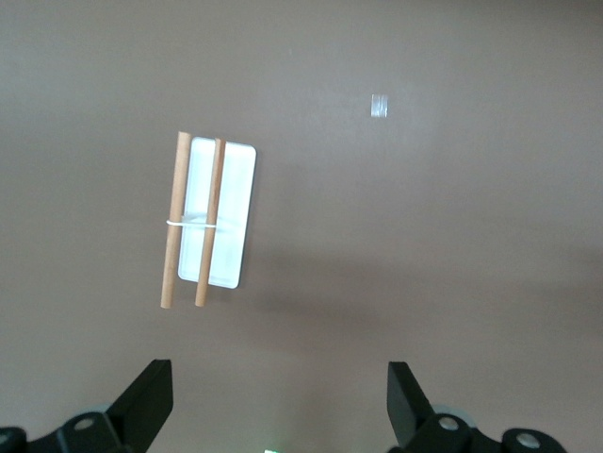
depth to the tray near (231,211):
61 cm
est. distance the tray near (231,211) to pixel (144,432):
50 cm
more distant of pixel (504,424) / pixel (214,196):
pixel (504,424)
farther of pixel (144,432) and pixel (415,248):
pixel (415,248)
